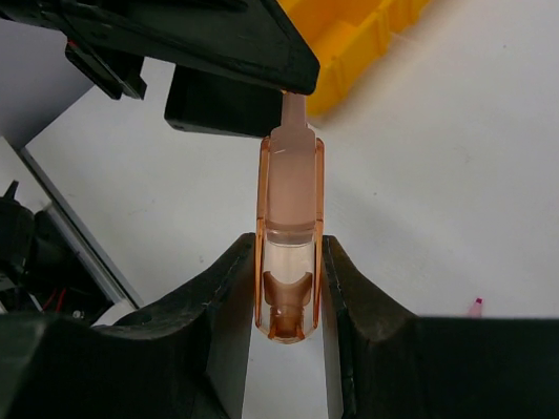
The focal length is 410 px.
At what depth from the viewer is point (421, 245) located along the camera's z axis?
0.440 m

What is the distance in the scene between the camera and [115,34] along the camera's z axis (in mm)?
130

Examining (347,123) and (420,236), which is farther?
(347,123)

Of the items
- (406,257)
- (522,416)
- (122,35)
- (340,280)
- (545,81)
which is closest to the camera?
(522,416)

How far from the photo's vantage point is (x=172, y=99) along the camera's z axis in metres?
0.219

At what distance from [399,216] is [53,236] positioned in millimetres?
456

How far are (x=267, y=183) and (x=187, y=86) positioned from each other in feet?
0.309

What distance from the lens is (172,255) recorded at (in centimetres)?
52.3

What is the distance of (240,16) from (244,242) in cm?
7.6

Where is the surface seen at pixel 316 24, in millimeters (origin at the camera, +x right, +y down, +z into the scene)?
(54, -270, 587)

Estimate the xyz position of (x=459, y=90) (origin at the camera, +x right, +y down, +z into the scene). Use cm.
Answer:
(22.9, -15.1, 50.4)

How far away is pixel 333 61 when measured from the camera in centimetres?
48.0

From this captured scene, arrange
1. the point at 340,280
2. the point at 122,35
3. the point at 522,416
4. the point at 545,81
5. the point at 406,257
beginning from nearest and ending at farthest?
the point at 522,416, the point at 340,280, the point at 122,35, the point at 406,257, the point at 545,81

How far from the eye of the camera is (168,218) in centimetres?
54.6

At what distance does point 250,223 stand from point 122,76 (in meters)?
0.340

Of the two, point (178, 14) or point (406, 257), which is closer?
point (178, 14)

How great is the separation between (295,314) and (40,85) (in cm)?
71.2

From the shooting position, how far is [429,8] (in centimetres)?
57.3

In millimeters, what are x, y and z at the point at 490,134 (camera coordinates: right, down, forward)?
(250, -88, 469)

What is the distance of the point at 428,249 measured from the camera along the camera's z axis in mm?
436

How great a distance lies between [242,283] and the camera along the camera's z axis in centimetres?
11.2

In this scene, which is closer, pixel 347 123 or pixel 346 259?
pixel 346 259
